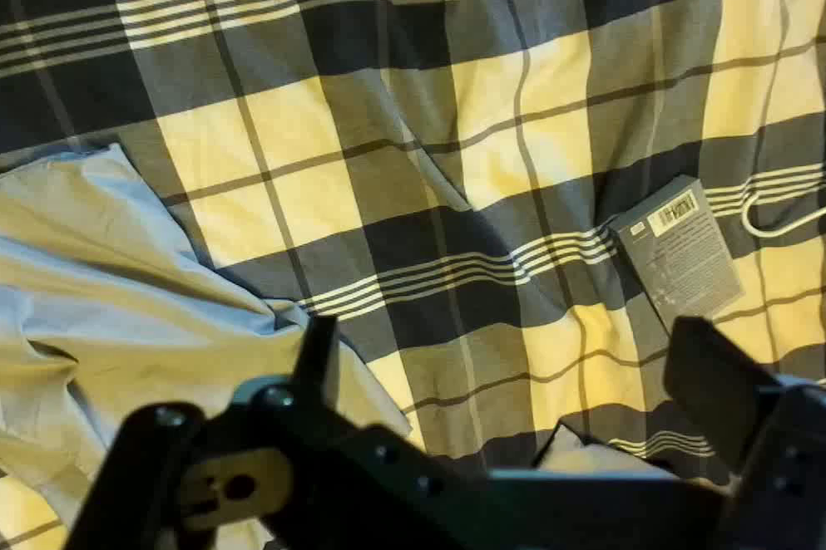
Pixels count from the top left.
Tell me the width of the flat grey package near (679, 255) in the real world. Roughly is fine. 11cm
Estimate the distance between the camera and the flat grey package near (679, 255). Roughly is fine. 71cm
